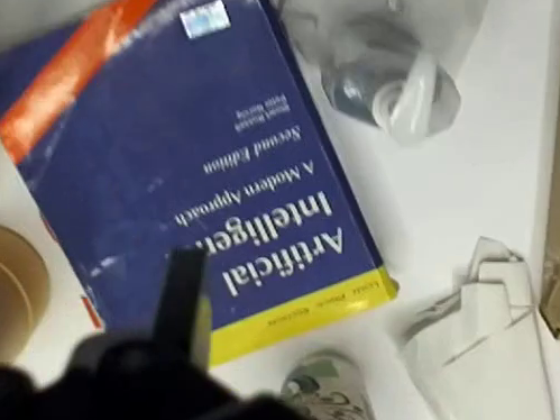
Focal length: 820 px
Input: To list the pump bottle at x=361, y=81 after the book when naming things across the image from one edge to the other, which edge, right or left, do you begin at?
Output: left
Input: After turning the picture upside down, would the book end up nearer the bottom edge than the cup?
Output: yes
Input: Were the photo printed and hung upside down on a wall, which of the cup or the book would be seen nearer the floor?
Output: the book
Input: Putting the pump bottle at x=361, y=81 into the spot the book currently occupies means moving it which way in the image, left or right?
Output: left
